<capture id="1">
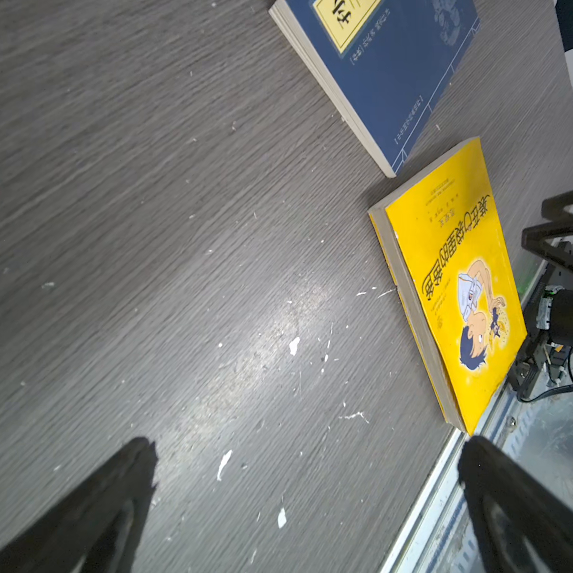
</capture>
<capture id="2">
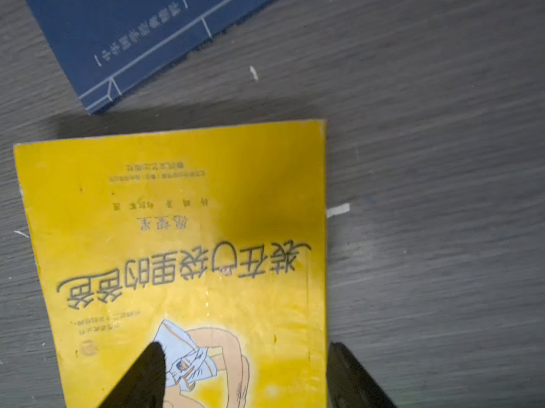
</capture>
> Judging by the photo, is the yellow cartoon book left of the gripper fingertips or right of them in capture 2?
left
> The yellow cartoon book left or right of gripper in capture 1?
right
